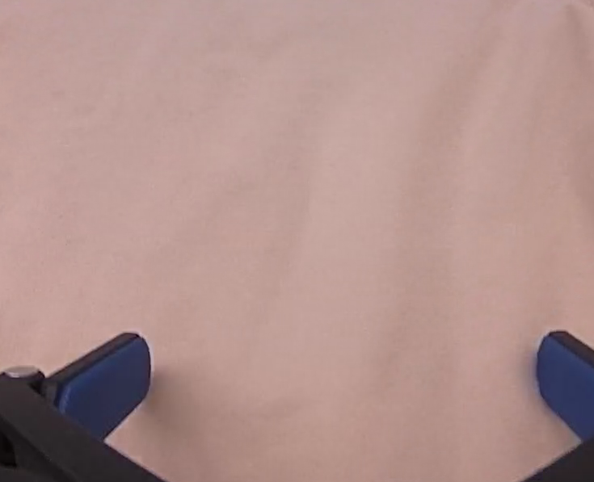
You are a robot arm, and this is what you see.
How far back from the lens is the spot at pixel (413, 180)? around 7 in
Find the distance between the spot at pixel (558, 159) and the spot at pixel (169, 405). around 5 in
How far away does the spot at pixel (322, 345) sit from the point where this was shot? around 6 in
How far does the camera sit from the spot at pixel (123, 9)? around 10 in
Estimate how far the spot at pixel (413, 180) lies from the spot at pixel (322, 345) in the physical scene. around 2 in
The spot at pixel (558, 159) — depth? around 7 in
Which lies at a shorter distance from the camera: the spot at pixel (587, 27) or the spot at pixel (169, 405)? the spot at pixel (169, 405)
